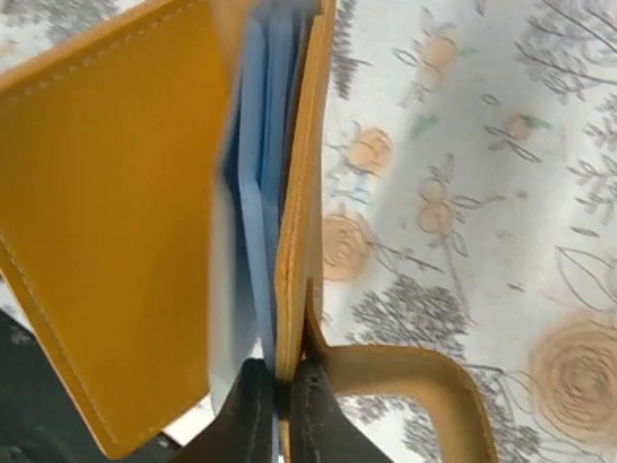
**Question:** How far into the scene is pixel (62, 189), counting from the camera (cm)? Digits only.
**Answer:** 12.1

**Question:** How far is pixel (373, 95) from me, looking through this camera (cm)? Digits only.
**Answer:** 27.1

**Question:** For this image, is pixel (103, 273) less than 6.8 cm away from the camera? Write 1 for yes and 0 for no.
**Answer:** 0

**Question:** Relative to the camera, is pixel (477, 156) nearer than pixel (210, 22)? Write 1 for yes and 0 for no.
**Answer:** 0

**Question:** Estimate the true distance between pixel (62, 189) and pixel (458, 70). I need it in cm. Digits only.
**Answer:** 17.2

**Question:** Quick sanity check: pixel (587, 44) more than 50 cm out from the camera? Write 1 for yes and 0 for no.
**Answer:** 0

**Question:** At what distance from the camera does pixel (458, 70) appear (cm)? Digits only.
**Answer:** 25.3

